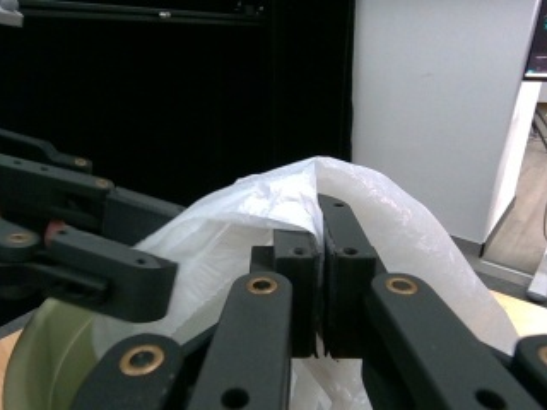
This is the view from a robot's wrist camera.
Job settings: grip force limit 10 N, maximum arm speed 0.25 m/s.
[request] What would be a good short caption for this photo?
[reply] Robot arms handling a bag at a green container
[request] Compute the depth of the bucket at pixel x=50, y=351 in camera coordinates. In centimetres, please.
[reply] 19.9
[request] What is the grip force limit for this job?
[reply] The grip force limit is 10 N.
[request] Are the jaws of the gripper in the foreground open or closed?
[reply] Closed
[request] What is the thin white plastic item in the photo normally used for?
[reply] Holding trash or carrying things
